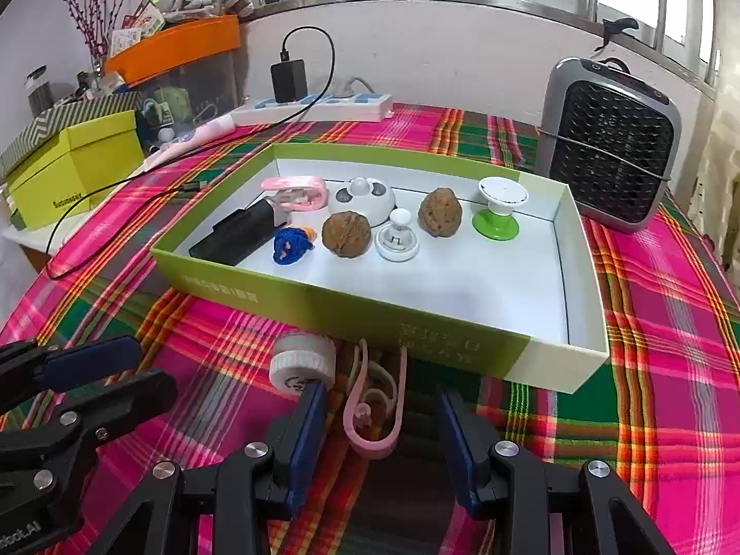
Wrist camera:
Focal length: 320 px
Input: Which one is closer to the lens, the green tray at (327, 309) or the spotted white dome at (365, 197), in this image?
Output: the green tray
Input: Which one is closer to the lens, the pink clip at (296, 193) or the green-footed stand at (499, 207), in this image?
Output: the green-footed stand
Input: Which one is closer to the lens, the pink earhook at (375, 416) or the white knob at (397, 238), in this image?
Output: the pink earhook
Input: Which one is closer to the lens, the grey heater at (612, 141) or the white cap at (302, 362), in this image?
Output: the white cap
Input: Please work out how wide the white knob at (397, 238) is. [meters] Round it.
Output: about 0.02 m
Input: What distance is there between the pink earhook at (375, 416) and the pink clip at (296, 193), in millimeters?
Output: about 161 mm
